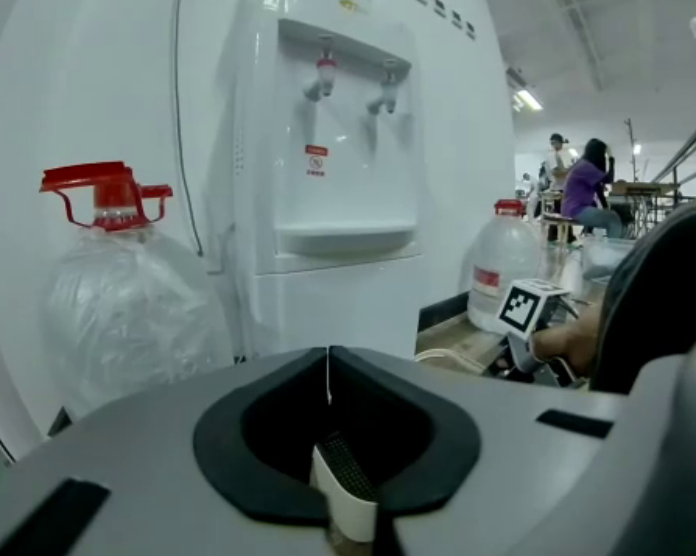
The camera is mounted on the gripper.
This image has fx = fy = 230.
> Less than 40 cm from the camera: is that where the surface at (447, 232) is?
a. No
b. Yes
a
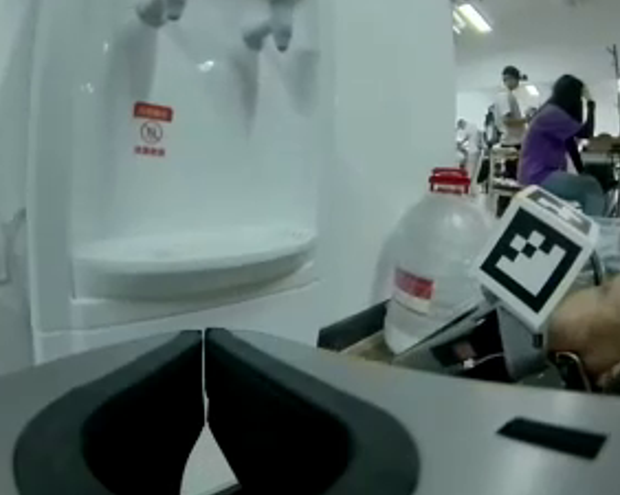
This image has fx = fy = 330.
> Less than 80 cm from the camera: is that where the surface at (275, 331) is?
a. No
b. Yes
b
